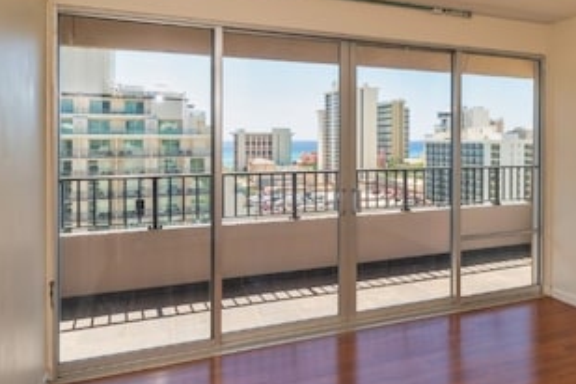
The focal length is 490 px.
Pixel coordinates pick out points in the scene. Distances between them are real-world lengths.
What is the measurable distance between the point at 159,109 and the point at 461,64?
2.36m

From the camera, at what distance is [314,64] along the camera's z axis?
361 cm

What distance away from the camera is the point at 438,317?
13.0 feet

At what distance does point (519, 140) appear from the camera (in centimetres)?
415

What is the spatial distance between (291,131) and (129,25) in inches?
48.8

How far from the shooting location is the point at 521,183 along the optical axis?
14.0 ft

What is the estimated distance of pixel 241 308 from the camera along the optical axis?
3.86 meters

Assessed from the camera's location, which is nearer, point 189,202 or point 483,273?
point 189,202

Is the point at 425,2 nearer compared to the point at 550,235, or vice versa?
the point at 425,2

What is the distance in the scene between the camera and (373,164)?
3.81m

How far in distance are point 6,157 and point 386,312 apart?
8.94ft

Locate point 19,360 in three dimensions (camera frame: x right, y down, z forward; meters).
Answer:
(-1.19, 0.76, 2.76)

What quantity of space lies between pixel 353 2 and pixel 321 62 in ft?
1.66

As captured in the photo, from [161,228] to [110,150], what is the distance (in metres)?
0.61

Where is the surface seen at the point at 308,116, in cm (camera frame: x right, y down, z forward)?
(17, -57, 366)

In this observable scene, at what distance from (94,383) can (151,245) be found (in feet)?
2.73

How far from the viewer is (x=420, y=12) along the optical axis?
3637mm

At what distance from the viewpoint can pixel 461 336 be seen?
11.7ft

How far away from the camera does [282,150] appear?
3.67 metres

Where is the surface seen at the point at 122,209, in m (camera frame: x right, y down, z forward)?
(-1.01, 0.09, 3.53)
